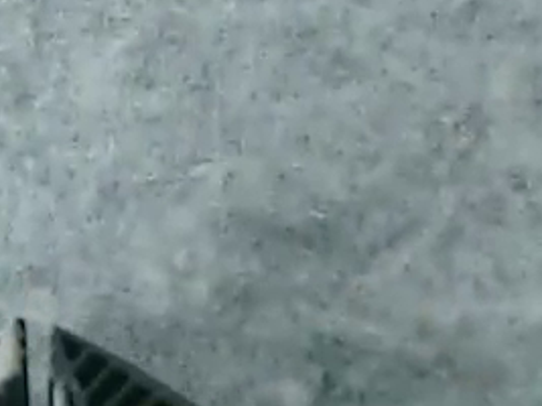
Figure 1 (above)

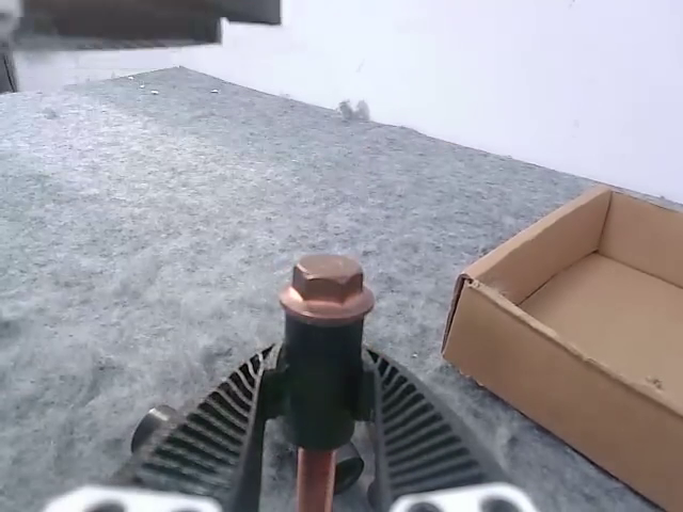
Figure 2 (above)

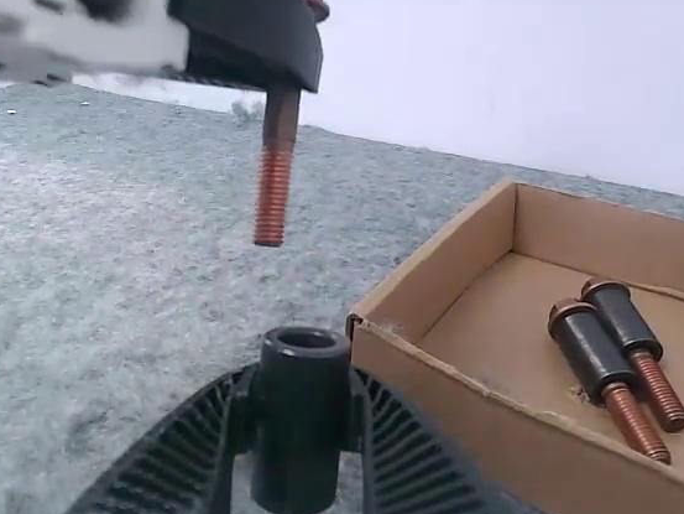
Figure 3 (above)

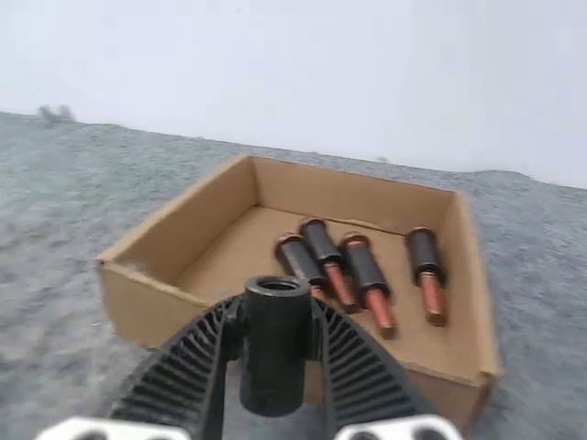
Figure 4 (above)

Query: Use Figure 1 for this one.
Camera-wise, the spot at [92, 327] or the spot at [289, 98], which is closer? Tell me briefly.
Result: Closer: the spot at [92, 327]
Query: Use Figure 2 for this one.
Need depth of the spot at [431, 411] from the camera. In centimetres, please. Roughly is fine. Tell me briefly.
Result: Approximately 10 cm.
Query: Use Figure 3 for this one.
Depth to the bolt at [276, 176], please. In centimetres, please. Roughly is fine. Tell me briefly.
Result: 16 cm from the camera.
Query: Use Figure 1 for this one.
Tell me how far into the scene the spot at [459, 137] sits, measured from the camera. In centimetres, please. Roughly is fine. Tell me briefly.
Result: Roughly 19 cm.
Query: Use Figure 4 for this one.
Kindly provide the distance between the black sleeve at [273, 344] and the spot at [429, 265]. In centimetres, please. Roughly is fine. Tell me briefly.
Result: I get 14 cm.
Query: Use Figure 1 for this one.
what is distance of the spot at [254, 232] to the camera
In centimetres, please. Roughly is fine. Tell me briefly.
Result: Approximately 17 cm.
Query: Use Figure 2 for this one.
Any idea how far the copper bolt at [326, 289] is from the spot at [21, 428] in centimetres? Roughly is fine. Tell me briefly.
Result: Roughly 14 cm in a straight line.
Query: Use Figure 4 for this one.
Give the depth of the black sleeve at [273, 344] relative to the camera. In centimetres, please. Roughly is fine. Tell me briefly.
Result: The depth is 11 cm.
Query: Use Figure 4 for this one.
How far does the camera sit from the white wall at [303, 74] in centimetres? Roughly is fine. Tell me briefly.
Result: About 40 cm.
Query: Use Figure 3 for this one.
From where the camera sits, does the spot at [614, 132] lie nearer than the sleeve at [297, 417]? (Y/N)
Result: N
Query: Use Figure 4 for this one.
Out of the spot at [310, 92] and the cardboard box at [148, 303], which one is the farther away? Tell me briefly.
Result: I think the spot at [310, 92].
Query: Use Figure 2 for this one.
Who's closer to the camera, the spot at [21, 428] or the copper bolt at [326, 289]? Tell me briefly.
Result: The copper bolt at [326, 289] sits closer.
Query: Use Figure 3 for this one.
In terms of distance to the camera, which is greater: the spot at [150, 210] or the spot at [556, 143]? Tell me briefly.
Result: It's the spot at [556, 143].
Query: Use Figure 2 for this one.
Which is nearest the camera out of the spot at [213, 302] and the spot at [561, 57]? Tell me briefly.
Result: Going with the spot at [213, 302].
